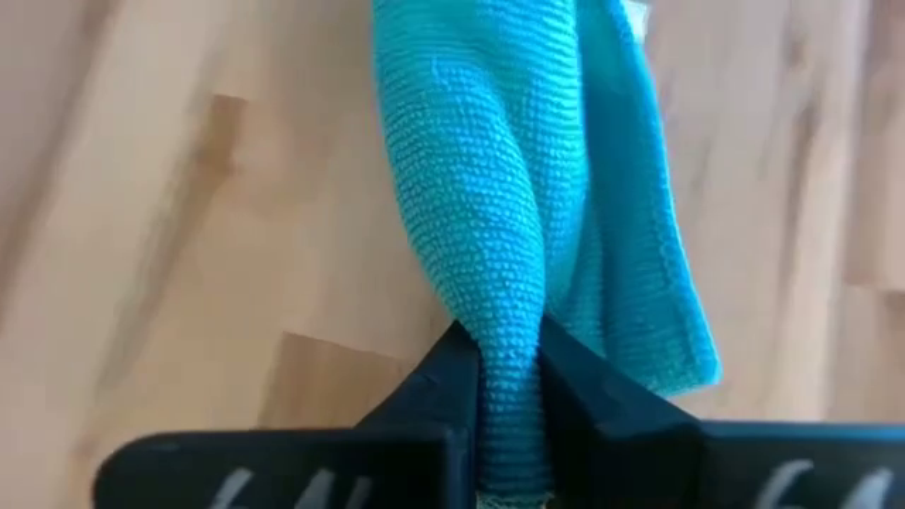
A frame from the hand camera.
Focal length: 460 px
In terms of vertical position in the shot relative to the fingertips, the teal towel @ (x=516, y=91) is further up.
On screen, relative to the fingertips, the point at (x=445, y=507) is lower.
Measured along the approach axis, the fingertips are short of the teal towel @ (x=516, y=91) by 0.9 cm.
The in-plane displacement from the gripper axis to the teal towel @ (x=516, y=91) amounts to 0.3 cm right and 5.4 cm up.
